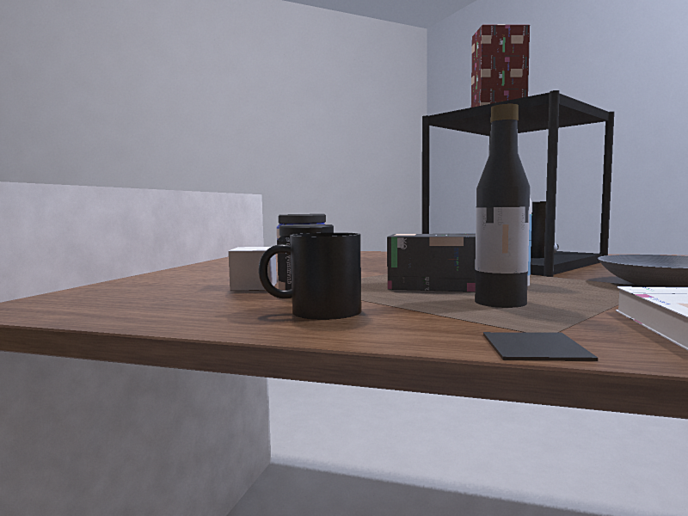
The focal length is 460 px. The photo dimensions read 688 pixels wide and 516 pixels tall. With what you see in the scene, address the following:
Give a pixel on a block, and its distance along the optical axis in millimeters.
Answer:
(248,268), 668 millimeters

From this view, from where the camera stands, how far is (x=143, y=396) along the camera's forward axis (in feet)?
2.880

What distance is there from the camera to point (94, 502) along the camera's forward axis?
30.30 inches

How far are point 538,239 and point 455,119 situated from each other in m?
0.273

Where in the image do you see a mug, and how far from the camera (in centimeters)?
(320, 274), 48.4 centimeters

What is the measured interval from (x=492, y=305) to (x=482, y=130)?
572mm

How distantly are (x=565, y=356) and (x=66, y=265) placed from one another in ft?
2.299

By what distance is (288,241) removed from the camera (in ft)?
1.997

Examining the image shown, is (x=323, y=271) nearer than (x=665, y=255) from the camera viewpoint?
Yes

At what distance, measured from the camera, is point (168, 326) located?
473mm

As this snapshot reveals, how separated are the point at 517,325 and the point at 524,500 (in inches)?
39.60

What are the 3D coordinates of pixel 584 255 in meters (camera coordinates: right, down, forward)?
(0.468, -0.004, 0.895)

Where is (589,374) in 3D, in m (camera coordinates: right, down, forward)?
(0.175, 0.083, 0.327)

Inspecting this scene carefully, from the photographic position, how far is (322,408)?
1798 millimetres

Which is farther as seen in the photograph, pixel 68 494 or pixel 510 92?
pixel 510 92

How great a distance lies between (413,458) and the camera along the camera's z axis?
4.678ft

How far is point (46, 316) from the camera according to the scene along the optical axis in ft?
1.735

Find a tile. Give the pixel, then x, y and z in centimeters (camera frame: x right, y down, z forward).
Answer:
(537,347), at (15.8, 7.2, 37.4)

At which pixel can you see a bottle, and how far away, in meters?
(502, 218), 0.520 meters

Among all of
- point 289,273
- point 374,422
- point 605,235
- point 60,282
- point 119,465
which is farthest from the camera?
point 374,422

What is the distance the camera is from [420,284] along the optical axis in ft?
2.120
